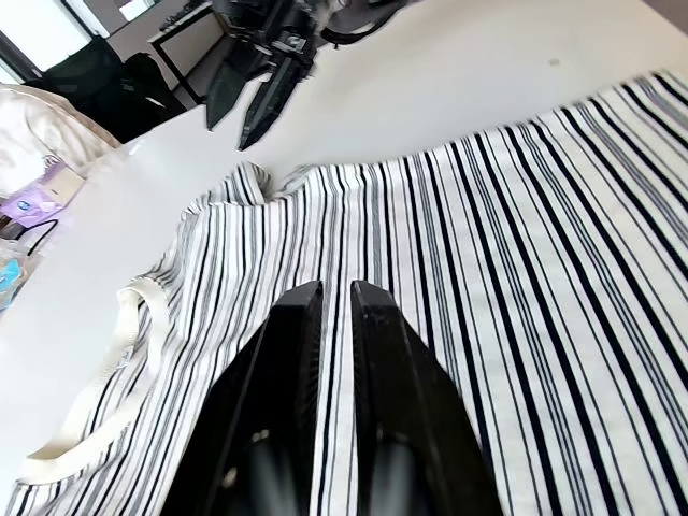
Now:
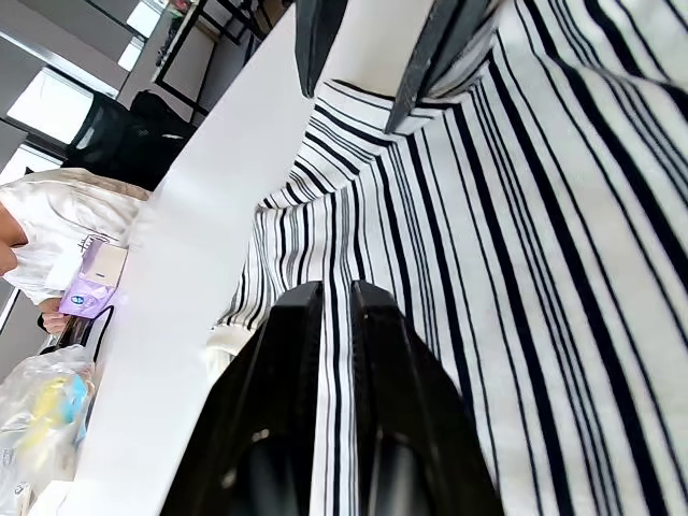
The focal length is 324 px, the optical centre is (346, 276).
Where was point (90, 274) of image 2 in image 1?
[47, 188]
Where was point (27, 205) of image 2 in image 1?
[2, 109]
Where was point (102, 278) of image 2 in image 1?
[55, 195]
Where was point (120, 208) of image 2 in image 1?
[87, 143]
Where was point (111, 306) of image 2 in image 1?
[55, 220]
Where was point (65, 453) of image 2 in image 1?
out of view
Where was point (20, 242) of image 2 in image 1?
out of view
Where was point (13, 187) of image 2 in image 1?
out of view
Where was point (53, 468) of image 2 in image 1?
out of view
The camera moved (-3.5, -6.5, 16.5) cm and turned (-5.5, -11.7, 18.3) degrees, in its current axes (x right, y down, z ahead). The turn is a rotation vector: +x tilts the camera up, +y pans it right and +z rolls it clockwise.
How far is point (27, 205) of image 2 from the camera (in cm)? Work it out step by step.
Match in image 1: (2, 109)
Lens distortion: too large to triangulate
Estimated depth ≈ 77.4 cm
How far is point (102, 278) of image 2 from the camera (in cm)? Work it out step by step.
Match in image 1: (55, 195)
Lens distortion: small
With the camera's turn undone = (55, 195) rotated by (5.5, 11.7, -18.3) degrees = (140, 250)
Shift in x = 140 − 102 = 38 px
Pixels from centre = 140 − 346 = -206 px
Depth = (focal length × move right − pixels from centre × move ahead) / shift = (324 × (-3.5) − (-206) × 16.5) / 38 = (-1134 − (-3399)) / 38 = 2265 / 38 = 59.6 cm
